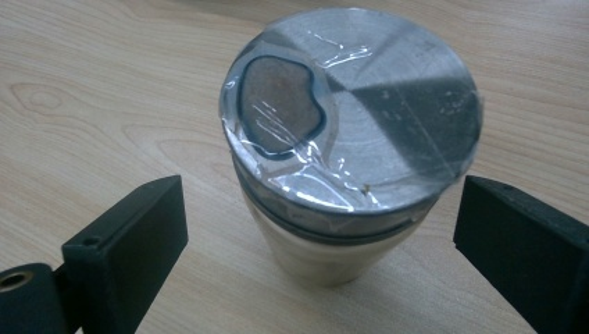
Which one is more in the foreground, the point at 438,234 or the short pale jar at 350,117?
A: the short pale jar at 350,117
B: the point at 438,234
A
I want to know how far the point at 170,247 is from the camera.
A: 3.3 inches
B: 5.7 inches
A
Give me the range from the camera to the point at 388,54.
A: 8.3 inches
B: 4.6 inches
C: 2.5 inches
C
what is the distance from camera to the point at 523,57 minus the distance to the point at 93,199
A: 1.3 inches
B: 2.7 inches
A
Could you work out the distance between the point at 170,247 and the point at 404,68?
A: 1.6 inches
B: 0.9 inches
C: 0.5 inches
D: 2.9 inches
D
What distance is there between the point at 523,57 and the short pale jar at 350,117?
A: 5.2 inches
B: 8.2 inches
B
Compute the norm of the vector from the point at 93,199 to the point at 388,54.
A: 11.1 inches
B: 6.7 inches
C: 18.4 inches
B
